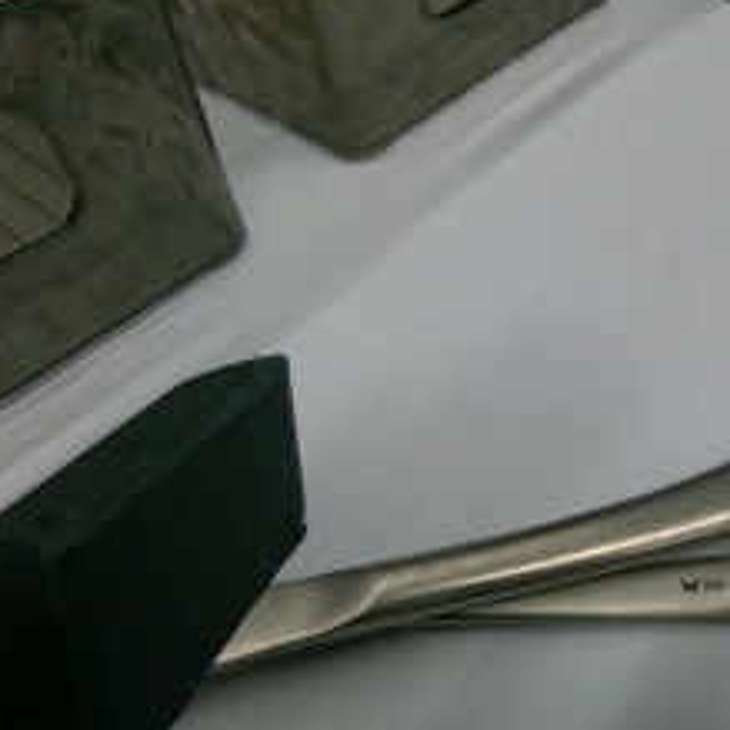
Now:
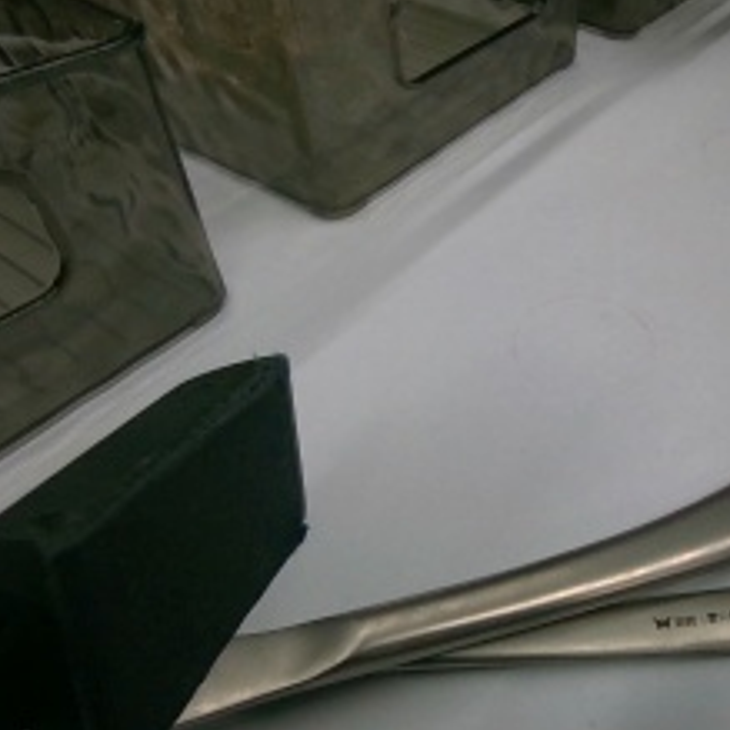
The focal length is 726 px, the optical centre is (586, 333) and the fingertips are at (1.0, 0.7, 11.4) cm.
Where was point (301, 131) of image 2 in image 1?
[323, 68]
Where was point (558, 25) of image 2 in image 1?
out of view
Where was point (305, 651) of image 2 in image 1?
[322, 603]
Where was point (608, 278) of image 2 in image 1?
[640, 228]
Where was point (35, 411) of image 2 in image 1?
[53, 350]
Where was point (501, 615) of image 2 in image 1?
[524, 572]
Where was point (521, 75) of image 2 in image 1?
[552, 13]
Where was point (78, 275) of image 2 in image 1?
[92, 211]
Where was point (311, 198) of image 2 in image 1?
[333, 138]
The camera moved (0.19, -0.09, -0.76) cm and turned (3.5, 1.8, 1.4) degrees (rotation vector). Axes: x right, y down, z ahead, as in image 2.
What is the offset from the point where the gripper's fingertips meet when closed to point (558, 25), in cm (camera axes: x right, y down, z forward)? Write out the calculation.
Same point in image 1: out of view, so can't triangulate
Depth ≈ 29.3 cm
Right of the camera = (x - centre x) * depth / focal length = (558 - 586) * 29.3 / 726 = -1.1 cm
Down from the camera = (y - centre y) * depth / focal length = (25 - 333) * 29.3 / 726 = -12.4 cm
From the fingertips = (right, down, depth) - fingertips = (-1.1, -12.4, 29.3) - (1.0, 0.7, 11.4) = (-2.1, -13.1, 17.9) cm
Would closing now pinch that exact spot? no
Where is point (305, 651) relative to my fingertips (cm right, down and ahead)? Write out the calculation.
Same point in image 1: (322, 603)
Lens distortion: small
Without the rotation = (322, 603) rotated by (-3.5, -1.8, -1.4) degrees = (296, 665)
Disparity in y = 665 - 651 = 14 px
Pixels from centre = 665 - 333 = 332 px
Depth = (focal length * move down - pixels from centre * move ahead) / disparity = (726 * (-0.09) - 332 * (-0.76)) / 14 = (-65.34 - (-252.32)) / 14 = 186.98 / 14 = 13.4 cm
Right of the camera = (x - centre x) * depth / focal length = (305 - 586) * 13.4 / 726 = -5.2 cm
Down from the camera = (y - centre y) * depth / focal length = (651 - 333) * 13.4 / 726 = 5.9 cm
From the fingertips = (right, down, depth) - fingertips = (-5.2, 5.9, 13.4) - (1.0, 0.7, 11.4) = (-6.2, 5.2, 2.0) cm
Would closing now pinch that exact spot? no
